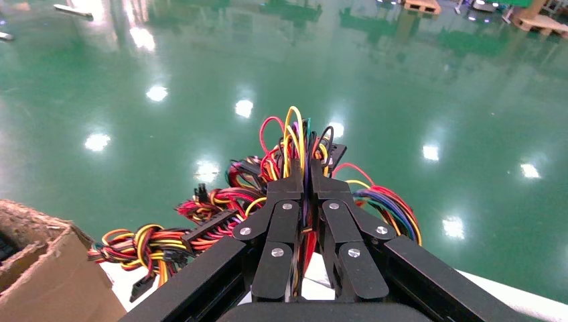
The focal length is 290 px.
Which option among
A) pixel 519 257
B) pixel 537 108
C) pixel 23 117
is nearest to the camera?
pixel 519 257

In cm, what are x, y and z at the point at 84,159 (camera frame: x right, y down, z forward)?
(-114.0, -2.8, 164.0)

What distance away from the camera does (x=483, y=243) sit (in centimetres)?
145.1

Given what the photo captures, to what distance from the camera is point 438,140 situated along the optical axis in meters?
2.069

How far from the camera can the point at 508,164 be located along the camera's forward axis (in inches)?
75.93

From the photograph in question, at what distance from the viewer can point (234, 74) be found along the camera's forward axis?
2559 mm

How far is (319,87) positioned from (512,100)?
1.738 m

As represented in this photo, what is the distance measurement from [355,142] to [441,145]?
61.3 centimetres

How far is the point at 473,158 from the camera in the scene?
194.4cm

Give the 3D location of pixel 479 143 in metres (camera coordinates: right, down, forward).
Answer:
(1.376, -0.145, 2.065)

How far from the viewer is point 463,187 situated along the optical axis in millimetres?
1740

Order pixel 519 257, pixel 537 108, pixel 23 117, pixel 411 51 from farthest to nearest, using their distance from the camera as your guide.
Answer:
pixel 411 51 → pixel 537 108 → pixel 23 117 → pixel 519 257

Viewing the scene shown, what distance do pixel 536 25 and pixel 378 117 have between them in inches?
153.50

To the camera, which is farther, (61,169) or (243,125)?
(243,125)

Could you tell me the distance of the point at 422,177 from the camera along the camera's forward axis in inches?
70.21

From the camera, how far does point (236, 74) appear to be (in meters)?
2.563

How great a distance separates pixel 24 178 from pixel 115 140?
0.473 metres

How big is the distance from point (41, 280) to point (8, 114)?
223.9 centimetres

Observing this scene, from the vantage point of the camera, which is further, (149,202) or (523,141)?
(523,141)

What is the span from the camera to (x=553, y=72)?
3.109 metres

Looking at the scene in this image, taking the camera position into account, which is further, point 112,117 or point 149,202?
point 112,117

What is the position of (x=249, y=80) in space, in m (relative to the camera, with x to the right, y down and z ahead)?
(-0.315, -0.724, 2.517)

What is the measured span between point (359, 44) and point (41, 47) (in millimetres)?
3113
